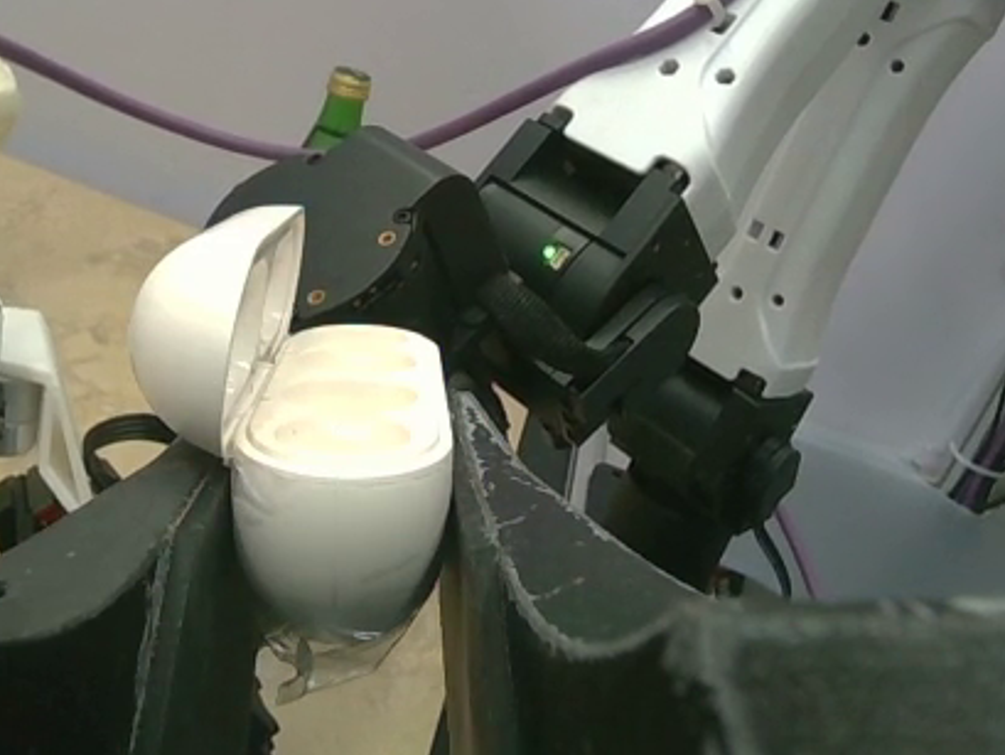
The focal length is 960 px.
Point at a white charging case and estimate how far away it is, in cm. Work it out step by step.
Pixel: (328, 419)
Endpoints: (211, 230), (420, 600)
Size in pixels = √((420 - 211)² + (600 - 230)²) = 425 px
True size ≈ 4.8 cm
Distance from the camera = focal length · true size / size in pixels = 960 · 4.8 / 425 = 10.8 cm
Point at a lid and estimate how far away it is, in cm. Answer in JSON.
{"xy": [212, 308], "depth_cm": 10.1}
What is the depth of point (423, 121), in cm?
76.5
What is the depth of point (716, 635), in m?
0.033
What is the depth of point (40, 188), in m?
0.782
